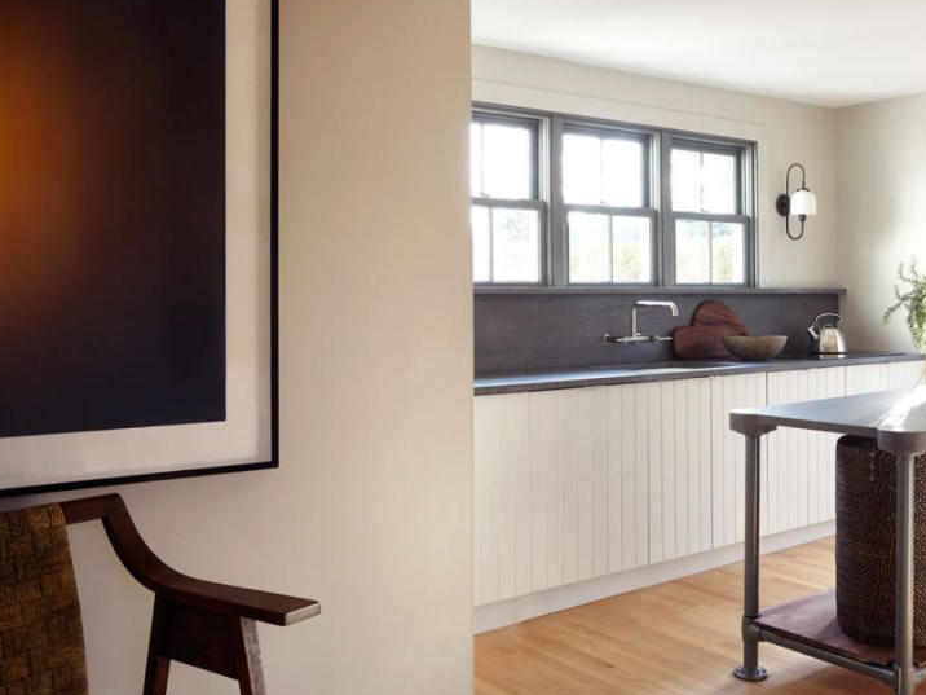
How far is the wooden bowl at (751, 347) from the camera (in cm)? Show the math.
Edge pixels: (723, 344), (787, 344)
Physical size ≈ 32.5 cm
Size in the image = 787 - 723 = 64 px
Focal length ≈ 970 px
Depth = focal length · physical size / size in the image = 970 · 32.5 / 64 = 492.6 cm
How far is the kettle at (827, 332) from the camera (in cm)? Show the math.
Edge pixels: (827, 312), (827, 357)
Physical size ≈ 25.8 cm
Size in the image = 357 - 312 = 45 px
Depth = focal length · physical size / size in the image = 970 · 25.8 / 45 = 556.1 cm
